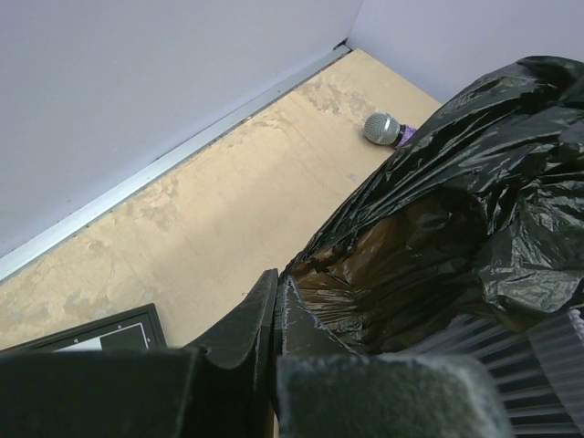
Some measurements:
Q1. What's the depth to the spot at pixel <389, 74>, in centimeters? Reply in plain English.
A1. The distance from the camera to the spot at pixel <389, 74> is 74 cm.

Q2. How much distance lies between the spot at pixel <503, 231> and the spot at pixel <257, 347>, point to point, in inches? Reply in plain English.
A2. The distance of the spot at pixel <503, 231> from the spot at pixel <257, 347> is about 5 in.

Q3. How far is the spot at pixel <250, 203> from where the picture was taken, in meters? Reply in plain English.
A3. From the lens, the spot at pixel <250, 203> is about 0.47 m away.

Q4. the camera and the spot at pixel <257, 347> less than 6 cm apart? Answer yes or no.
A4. no

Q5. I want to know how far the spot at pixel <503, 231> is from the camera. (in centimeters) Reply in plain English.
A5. The spot at pixel <503, 231> has a depth from the camera of 14 cm.

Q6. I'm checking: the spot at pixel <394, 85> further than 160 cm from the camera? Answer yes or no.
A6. no

